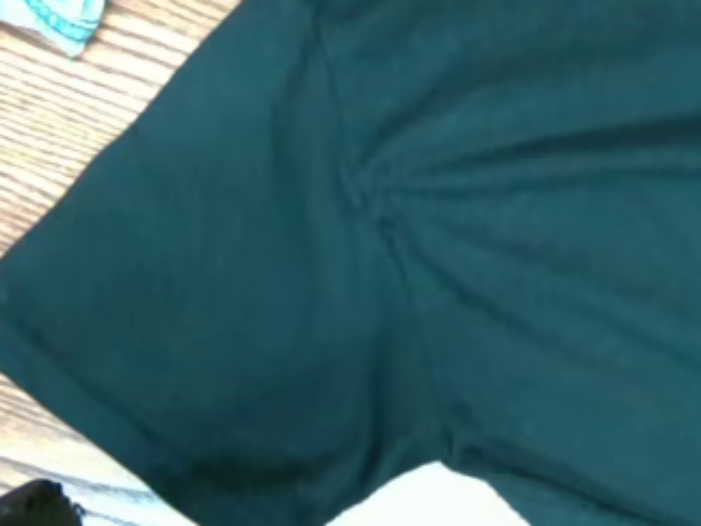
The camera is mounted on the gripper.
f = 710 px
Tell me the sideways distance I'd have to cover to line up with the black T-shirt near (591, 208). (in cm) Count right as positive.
7.5

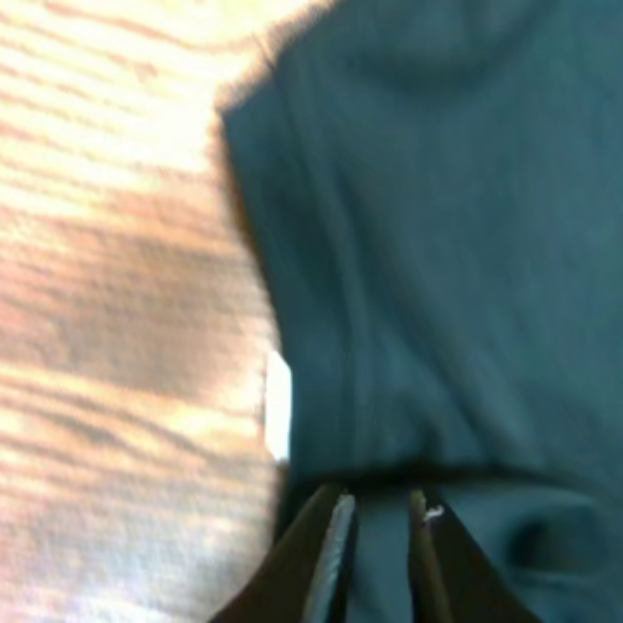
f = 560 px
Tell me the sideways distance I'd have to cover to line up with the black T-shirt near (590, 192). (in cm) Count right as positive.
6.8

